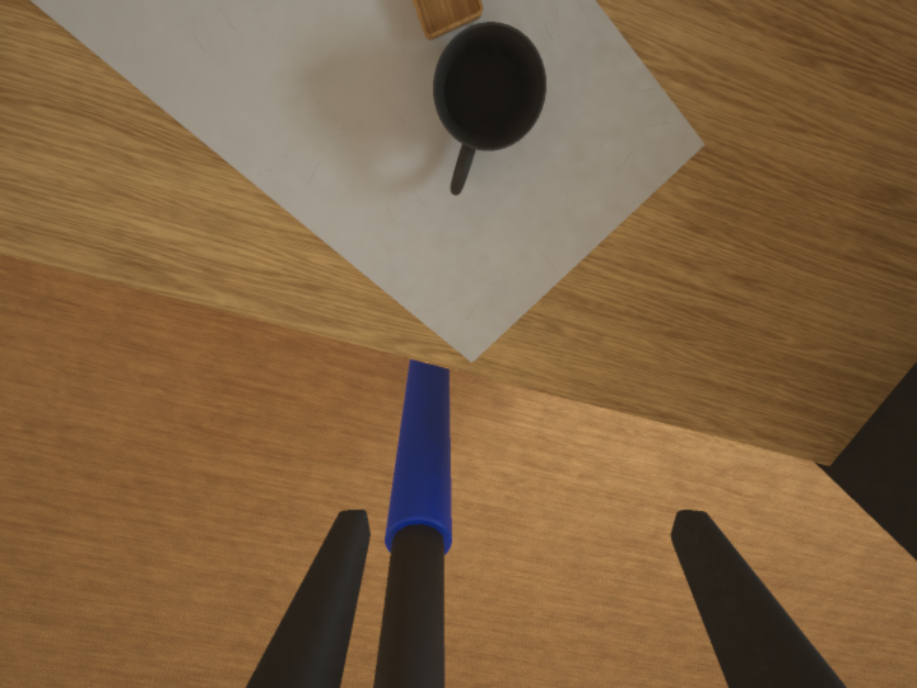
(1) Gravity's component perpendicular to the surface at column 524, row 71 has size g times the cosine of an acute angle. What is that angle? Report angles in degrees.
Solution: 83 degrees
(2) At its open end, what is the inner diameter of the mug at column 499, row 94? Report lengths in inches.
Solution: 3 inches
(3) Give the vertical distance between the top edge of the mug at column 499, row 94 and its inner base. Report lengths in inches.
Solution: 3 inches
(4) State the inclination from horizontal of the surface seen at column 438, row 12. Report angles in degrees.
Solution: 0 degrees
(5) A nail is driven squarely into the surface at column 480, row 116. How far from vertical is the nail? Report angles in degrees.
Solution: 0 degrees
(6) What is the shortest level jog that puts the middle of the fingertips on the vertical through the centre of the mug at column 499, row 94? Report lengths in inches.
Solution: 4 inches
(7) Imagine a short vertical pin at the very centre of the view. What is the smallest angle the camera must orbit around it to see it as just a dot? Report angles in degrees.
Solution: 27 degrees
